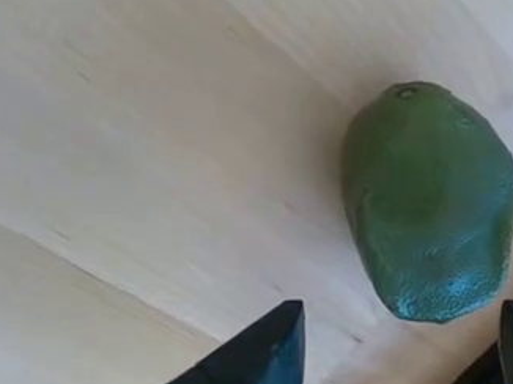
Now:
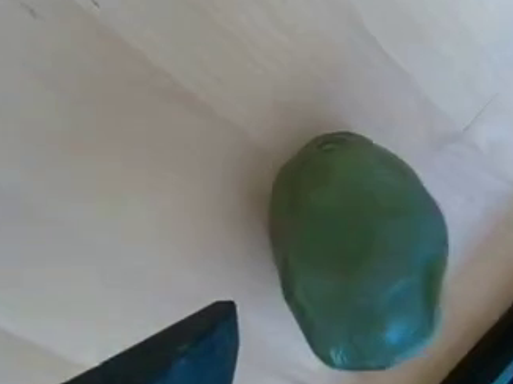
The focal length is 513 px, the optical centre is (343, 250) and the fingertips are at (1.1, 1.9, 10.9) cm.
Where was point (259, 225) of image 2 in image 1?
[328, 176]
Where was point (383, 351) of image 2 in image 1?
[446, 304]
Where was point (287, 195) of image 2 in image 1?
[362, 144]
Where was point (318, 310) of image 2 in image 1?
[388, 259]
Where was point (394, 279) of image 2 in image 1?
[463, 230]
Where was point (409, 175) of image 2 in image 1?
[485, 126]
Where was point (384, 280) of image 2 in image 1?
[454, 231]
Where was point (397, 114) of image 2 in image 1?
[470, 67]
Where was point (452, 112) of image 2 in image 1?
out of view
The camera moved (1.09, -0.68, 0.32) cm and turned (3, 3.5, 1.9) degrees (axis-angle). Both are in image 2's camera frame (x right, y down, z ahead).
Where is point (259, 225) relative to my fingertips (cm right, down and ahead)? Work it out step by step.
Match in image 1: (328, 176)
Lens distortion: small
Without the rotation = (328, 176) rotated by (-3, -3.5, -1.9) degrees = (295, 204)
Parallax in x = 295 - 259 = 36 px
Pixels from centre = 295 - 343 = -48 px
Depth = (focal length * move right - pixels from centre * move ahead) / parallax = (513 * 1.09 - (-48) * 0.32) / 36 = (559.17 - (-15.36)) / 36 = 574.53 / 36 = 16.0 cm
Right of the camera = (x - centre x) * depth / focal length = (259 - 343) * 16.0 / 513 = -2.6 cm
Down from the camera = (y - centre y) * depth / focal length = (225 - 250) * 16.0 / 513 = -0.8 cm
From the fingertips = (right, down, depth) - fingertips = (-2.6, -0.8, 16.0) - (1.1, 1.9, 10.9) = (-3.7, -2.7, 5.1) cm
Between the fingers? no
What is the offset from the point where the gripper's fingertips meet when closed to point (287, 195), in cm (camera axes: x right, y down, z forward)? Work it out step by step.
Match in image 1: (362, 144)
Lens distortion: small
Without the rotation = (362, 144) rotated by (-3, -3.5, -1.9) degrees = (328, 172)
Parallax in x = 328 - 287 = 41 px
Pixels from centre = 328 - 343 = -15 px
Depth = (focal length * move right - pixels from centre * move ahead) / parallax = (513 * 1.09 - (-15) * 0.32) / 41 = (559.17 - (-4.8)) / 41 = 563.97 / 41 = 13.8 cm
Right of the camera = (x - centre x) * depth / focal length = (287 - 343) * 13.8 / 513 = -1.5 cm
Down from the camera = (y - centre y) * depth / focal length = (195 - 250) * 13.8 / 513 = -1.5 cm
From the fingertips = (right, down, depth) - fingertips = (-1.5, -1.5, 13.8) - (1.1, 1.9, 10.9) = (-2.6, -3.4, 2.9) cm
Between the fingers? no
